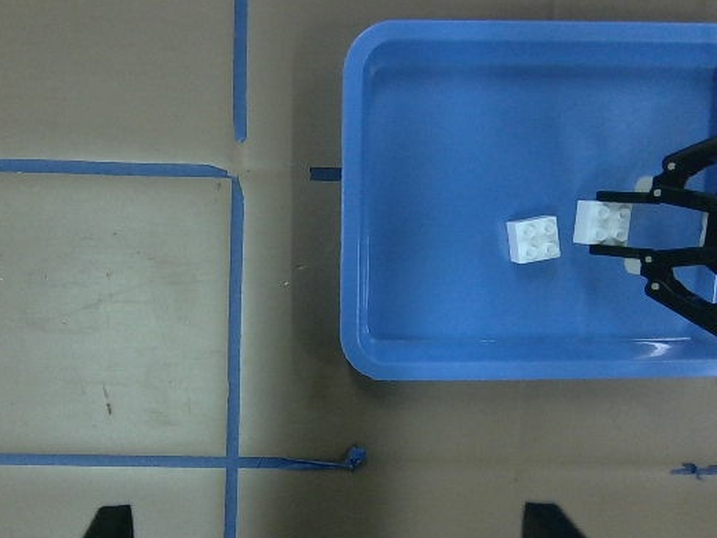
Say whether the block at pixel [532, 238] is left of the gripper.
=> no
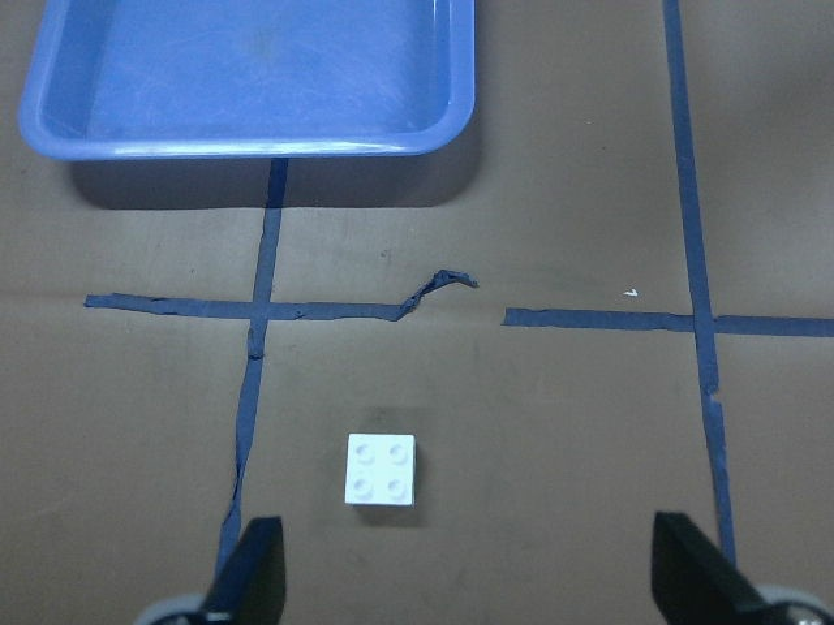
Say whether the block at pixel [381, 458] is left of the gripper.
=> yes
